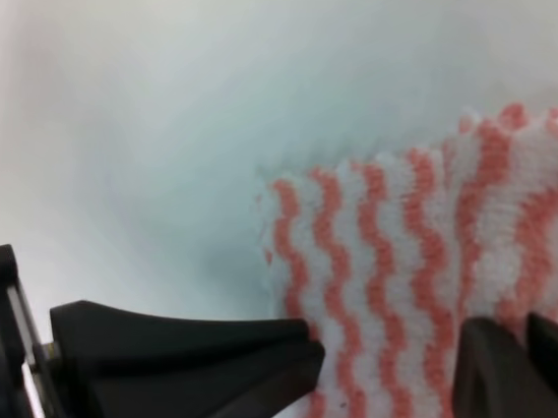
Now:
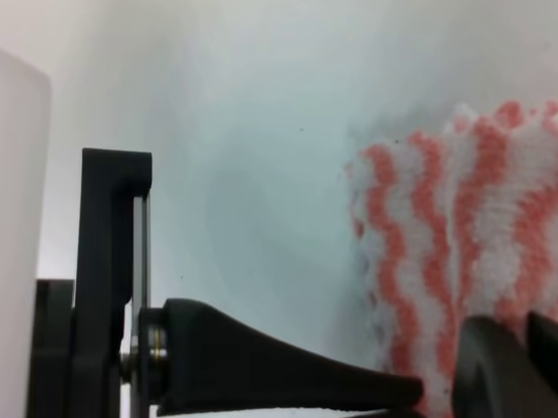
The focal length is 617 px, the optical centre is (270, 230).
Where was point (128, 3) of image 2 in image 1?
[57, 55]
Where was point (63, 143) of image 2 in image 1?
[4, 190]
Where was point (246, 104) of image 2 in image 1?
[168, 145]
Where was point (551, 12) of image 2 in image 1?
[426, 51]
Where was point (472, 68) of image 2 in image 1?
[362, 105]
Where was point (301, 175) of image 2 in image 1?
[221, 209]
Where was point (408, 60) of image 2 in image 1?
[307, 99]
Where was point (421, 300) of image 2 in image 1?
[318, 323]
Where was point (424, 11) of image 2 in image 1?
[317, 54]
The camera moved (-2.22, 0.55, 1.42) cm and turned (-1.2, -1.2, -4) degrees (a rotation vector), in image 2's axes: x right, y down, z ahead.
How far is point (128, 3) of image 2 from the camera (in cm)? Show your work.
Match in image 1: (57, 55)
Lens distortion: small
Without the rotation = (57, 55) rotated by (1.2, 1.2, 4) degrees = (83, 28)
Disparity in x = 83 - 128 = -45 px
Pixels from centre = 83 - 270 = -187 px
Depth = (focal length · move right - pixels from centre · move ahead) / disparity = (617 · (-2.22) - (-187) · 1.42) / (-45) = (-1369.74 - (-265.54)) / (-45) = -1104.2 / (-45) = 24.5 cm
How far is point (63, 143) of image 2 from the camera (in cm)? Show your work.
Match in image 1: (4, 190)
Lens distortion: small
Without the rotation = (4, 190) rotated by (1.2, 1.2, 4) degrees = (23, 160)
Disparity in x = 23 - 63 = -40 px
Pixels from centre = 23 - 270 = -247 px
Depth = (focal length · move right - pixels from centre · move ahead) / disparity = (617 · (-2.22) - (-247) · 1.42) / (-40) = (-1369.74 - (-350.74)) / (-40) = -1019 / (-40) = 25.5 cm
